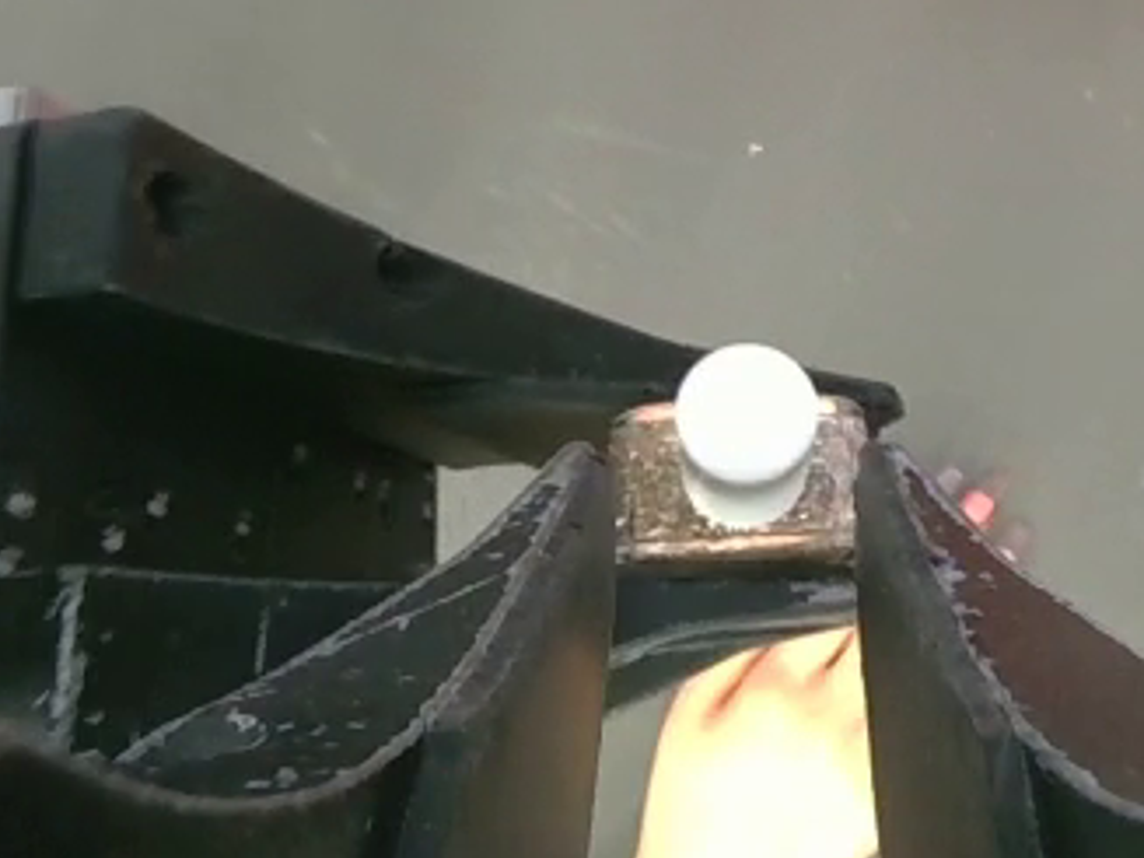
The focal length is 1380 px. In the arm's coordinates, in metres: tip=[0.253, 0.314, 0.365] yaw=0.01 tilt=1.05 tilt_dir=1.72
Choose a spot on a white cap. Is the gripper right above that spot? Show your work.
White cap: pixel (743, 400)
Going straight down, the gripper lands at: (979, 495)
Error right in the picture ~ 0.001 m
Error up in the picture ~ 0.007 m
Picture right, in the arm's axes = (cos(yaw), sin(yaw)) = (cos(0.01), sin(0.01)) = (1.000, 0.010)
Picture up, in the arm's axes = (-sin(yaw), cos(yaw)) = (-0.010, 1.000)
Move = error right * picture right + error up * picture up = 0.001 * (1.000, 0.010) + 0.007 * (-0.010, 1.000) = (0.001, 0.007) m
New position = tip + move = (0.253, 0.314) + (0.001, 0.007) = (0.254, 0.321) m
Distance to move = sqrt(0.001**2 + 0.007**2) = 0.007 m
Lined up (within 0.02 m)? 0.007 < 0.02, so yes
